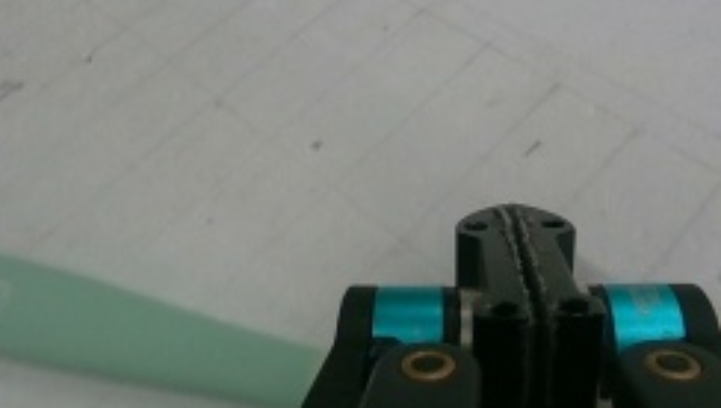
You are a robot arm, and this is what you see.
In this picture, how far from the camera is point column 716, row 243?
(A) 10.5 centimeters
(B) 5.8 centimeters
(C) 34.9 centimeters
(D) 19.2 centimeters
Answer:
(A)
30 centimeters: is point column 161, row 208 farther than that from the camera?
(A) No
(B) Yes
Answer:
(A)
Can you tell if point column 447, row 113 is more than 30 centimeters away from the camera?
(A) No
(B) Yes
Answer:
(A)
